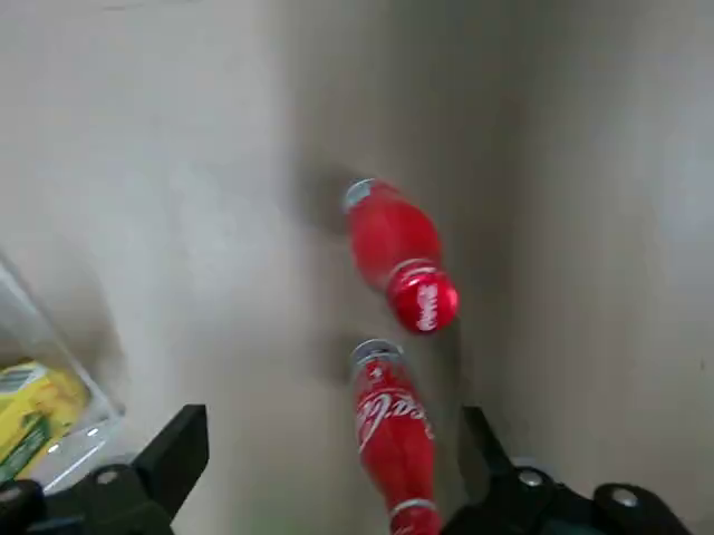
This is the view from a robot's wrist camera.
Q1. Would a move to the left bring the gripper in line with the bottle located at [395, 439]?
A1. No.

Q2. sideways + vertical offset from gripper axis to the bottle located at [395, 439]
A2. 3.0 cm to the right; 7.3 cm down.

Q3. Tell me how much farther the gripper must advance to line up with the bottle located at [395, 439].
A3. About 11.8 cm.

